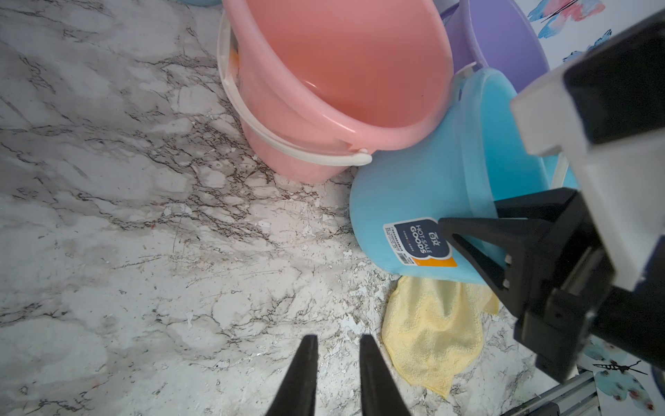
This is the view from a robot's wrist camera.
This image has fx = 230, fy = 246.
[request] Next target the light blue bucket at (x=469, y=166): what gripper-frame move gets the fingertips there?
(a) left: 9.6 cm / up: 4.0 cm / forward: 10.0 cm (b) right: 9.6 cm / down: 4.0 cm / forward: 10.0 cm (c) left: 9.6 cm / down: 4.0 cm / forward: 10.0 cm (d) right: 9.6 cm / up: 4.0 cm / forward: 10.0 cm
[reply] d
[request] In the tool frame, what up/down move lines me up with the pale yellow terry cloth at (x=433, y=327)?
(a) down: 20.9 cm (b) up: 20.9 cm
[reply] a
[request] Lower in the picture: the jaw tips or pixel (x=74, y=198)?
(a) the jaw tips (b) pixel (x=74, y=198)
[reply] a
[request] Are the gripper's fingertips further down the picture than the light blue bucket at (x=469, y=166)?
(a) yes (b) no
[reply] a
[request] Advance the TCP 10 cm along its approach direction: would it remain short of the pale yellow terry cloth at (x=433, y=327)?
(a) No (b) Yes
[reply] b
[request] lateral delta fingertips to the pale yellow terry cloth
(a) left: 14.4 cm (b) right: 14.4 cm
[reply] b
